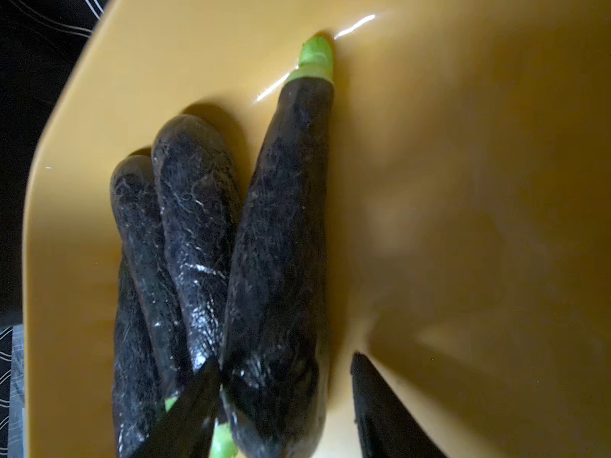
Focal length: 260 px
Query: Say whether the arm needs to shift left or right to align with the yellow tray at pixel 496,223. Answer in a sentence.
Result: To bring the tool in line with the yellow tray at pixel 496,223, nudge it right.
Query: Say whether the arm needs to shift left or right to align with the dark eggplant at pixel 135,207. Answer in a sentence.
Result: To bring the tool in line with the dark eggplant at pixel 135,207, nudge it left.
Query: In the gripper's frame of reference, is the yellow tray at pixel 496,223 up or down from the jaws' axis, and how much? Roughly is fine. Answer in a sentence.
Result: On the wrist cam picture, the yellow tray at pixel 496,223 is away from where the fingers aim, vertically, by 0.05 m up.
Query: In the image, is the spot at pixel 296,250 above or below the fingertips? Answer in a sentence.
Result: In the image, the spot at pixel 296,250 is above the fingertips.
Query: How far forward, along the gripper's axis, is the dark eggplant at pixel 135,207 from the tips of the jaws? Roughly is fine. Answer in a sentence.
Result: The fingertips would draw level with the dark eggplant at pixel 135,207 after a forward move of 0.06 m.
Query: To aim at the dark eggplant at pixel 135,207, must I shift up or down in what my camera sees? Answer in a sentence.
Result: To line up on the dark eggplant at pixel 135,207, the camera view shows the gripper should go up.
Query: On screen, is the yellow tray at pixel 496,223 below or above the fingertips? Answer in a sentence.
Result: The yellow tray at pixel 496,223 appears above the fingertips in the frame.
